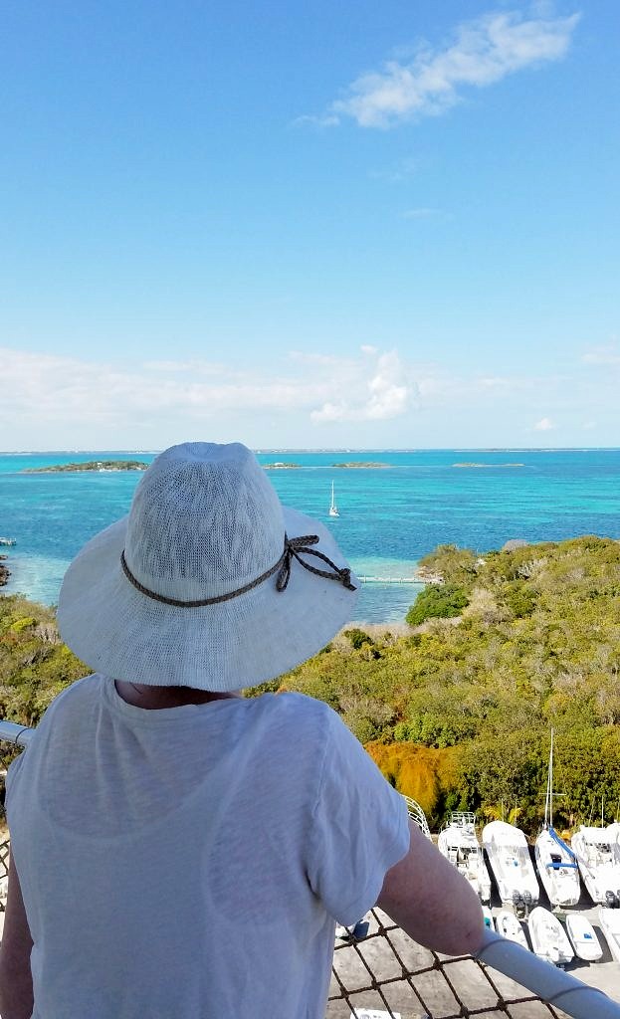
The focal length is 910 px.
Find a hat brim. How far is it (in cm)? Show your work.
Position in the image: (200, 631)
Opposite edges: (59, 623), (350, 617)
Size in the image = sqrt((350 - 59)^2 + (623 - 617)^2) = 291 px
Physical size ≈ 37.8 cm
Distance = focal length * physical size / size in the image = 910 * 37.8 / 291 = 118.2 cm
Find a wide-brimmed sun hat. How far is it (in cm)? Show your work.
Position in the image: (206, 579)
Opposite edges: (59, 607), (340, 552)
Size in the image = sqrt((340 - 59)^2 + (607 - 552)^2) = 286 px
Physical size ≈ 36.3 cm
Distance = focal length * physical size / size in the image = 910 * 36.3 / 286 = 115.5 cm
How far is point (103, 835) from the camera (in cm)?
104.1
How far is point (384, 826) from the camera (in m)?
1.05
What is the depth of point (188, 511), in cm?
109.9
